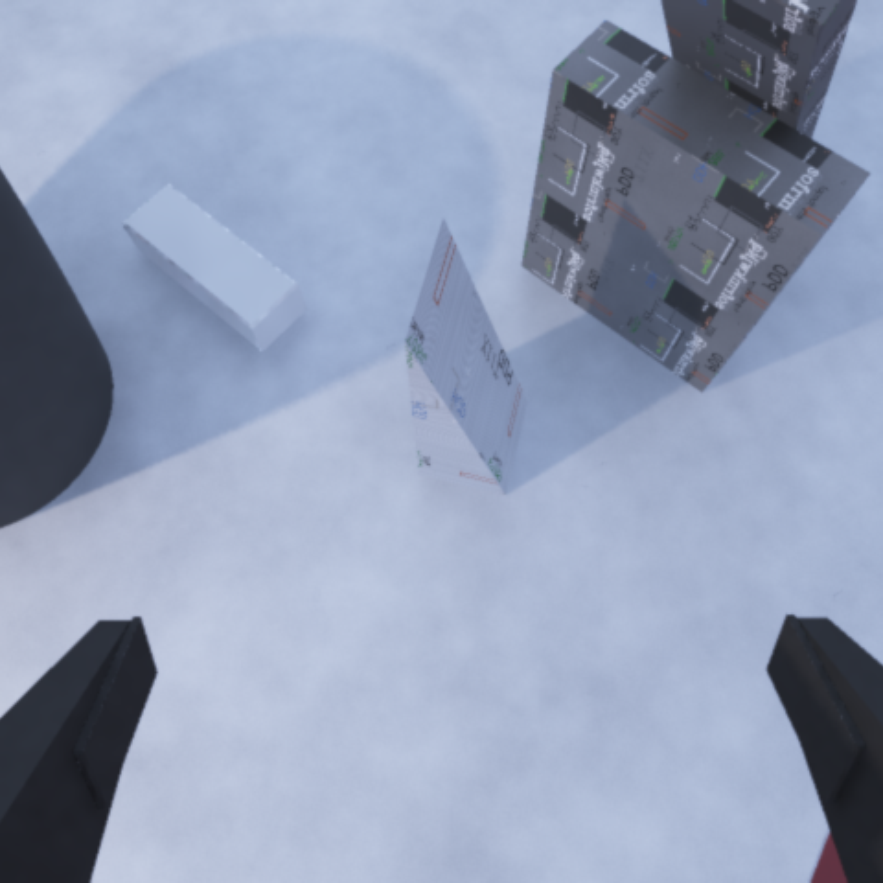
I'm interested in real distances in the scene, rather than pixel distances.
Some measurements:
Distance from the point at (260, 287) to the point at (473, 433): 14.6 cm
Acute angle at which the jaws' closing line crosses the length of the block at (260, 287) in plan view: 41°
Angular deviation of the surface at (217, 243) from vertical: 90°
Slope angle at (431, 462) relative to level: 90°
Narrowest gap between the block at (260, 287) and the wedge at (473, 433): 8.6 cm
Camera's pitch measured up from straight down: 21°
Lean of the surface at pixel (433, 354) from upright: 18°
